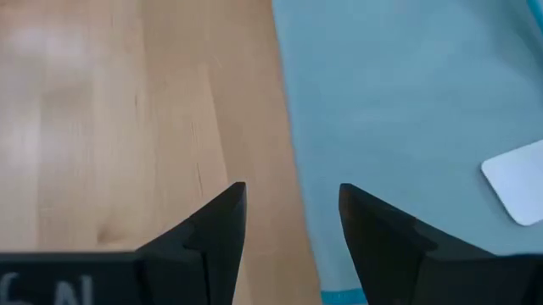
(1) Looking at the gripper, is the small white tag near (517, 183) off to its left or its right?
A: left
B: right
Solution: B: right
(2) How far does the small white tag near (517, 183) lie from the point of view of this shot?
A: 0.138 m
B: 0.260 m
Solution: A: 0.138 m
